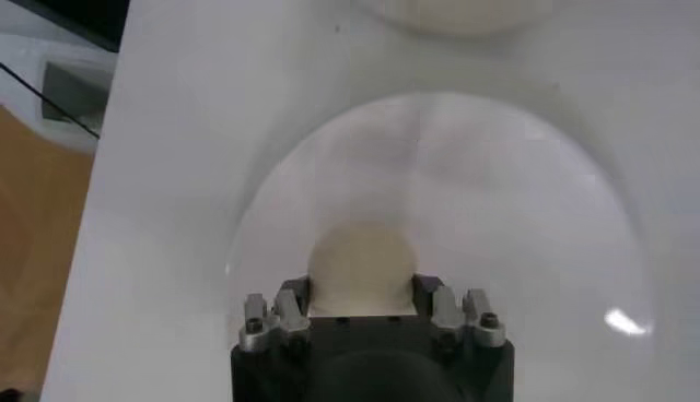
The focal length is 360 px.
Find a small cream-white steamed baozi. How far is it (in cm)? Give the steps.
Pixel: (361, 264)
Opposite edges: (307, 269), (416, 269)
Apparent size = 416 - 307 = 109 px
True size: about 7.0 cm
Distance from the camera = focal length * true size / apparent size = 360 * 7.0 / 109 = 23.1 cm
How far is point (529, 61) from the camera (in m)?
0.30
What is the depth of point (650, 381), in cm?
29.7
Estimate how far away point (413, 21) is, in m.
0.29
